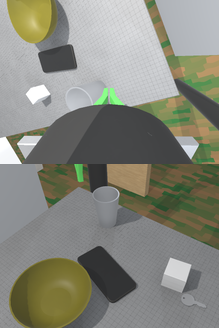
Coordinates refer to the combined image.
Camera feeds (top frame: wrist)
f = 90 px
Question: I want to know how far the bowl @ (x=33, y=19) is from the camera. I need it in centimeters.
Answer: 27.9 centimeters.

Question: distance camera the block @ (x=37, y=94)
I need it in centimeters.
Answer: 31.6 centimeters.

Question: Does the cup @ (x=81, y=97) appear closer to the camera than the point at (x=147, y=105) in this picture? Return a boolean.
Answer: True

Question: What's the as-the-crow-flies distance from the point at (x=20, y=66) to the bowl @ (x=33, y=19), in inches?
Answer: 8.1 inches.

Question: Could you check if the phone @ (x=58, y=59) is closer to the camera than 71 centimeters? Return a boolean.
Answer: True

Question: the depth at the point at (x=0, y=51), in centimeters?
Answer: 39.4 centimeters.

